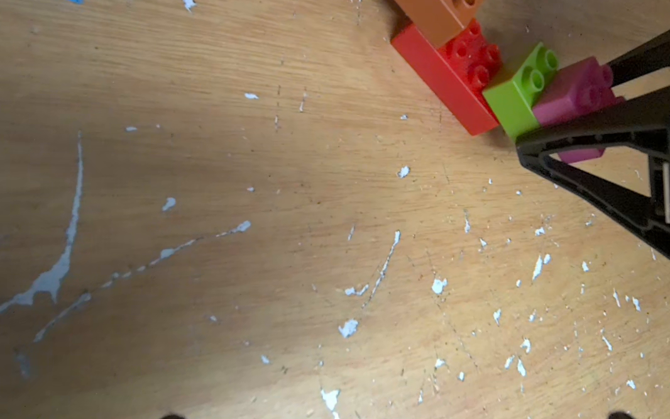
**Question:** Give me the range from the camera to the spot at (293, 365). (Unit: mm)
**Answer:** I'd say 164 millimeters.

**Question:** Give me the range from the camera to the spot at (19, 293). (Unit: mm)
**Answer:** I'd say 132 millimeters.

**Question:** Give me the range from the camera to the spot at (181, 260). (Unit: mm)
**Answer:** I'd say 151 millimeters.

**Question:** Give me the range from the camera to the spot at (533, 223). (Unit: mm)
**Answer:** I'd say 235 millimeters.

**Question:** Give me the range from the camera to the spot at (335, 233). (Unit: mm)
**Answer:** I'd say 178 millimeters.

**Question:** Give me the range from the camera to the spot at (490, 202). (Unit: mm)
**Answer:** I'd say 222 millimeters.

